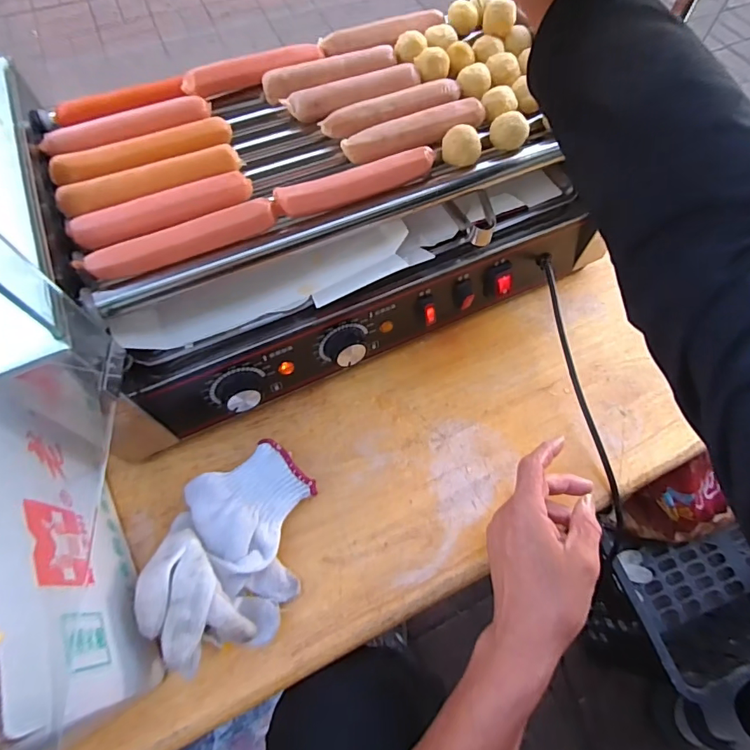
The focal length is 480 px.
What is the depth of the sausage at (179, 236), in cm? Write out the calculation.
Edges: (86, 274), (274, 212)
True size ≈ 14.7 cm
Apparent size = √((274 - 86)² + (274 - 212)²) = 198 px
Depth = focal length × true size / apparent size = 480 × 14.7 / 198 = 35.6 cm
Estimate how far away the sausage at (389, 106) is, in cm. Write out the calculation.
Edges: (321, 132), (457, 84)
True size ≈ 13.2 cm
Apparent size = √((457 - 321)² + (132 - 84)²) = 144 px
Depth = focal length × true size / apparent size = 480 × 13.2 / 144 = 44.0 cm
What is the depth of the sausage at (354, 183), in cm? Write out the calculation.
Edges: (274, 209), (434, 162)
True size ≈ 13.7 cm
Apparent size = √((434 - 274)² + (209 - 162)²) = 167 px
Depth = focal length × true size / apparent size = 480 × 13.7 / 167 = 39.4 cm
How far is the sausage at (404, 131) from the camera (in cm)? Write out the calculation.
Edges: (344, 155), (484, 110)
True size ≈ 13.0 cm
Apparent size = √((484 - 344)² + (155 - 110)²) = 147 px
Depth = focal length × true size / apparent size = 480 × 13.0 / 147 = 42.4 cm
